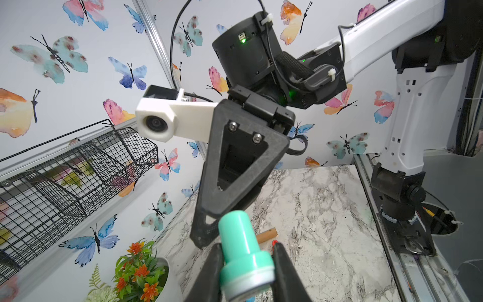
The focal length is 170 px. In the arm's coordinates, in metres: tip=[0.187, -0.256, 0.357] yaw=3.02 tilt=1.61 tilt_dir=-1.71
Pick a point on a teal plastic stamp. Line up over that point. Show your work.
Teal plastic stamp: at (239, 235)
Spot straight below the gripper: (244, 249)
Error right in the picture ≈ 0.003 m
Error up in the picture ≈ -0.006 m (as if seen from straight overhead; perspective puts the point's pixel above the landing spot)
Picture right, in the arm's axes = (cos(yaw), sin(yaw)) = (cos(3.02), sin(3.02)) = (-0.993, 0.121)
Picture up, in the arm's axes = (-sin(yaw), cos(yaw)) = (-0.121, -0.993)
Move = error right × picture right + error up × picture up = 0.003 × (-0.993, 0.121) + (-0.006) × (-0.121, -0.993) = (-0.002, 0.006) m
New position = tip + move = (0.187, -0.256) + (-0.002, 0.006) = (0.185, -0.250) m
Distance to move = √((-0.002)² + 0.006²) = 0.006 m
Lined up already (within 0.02 m)? 0.006 < 0.02, so yes
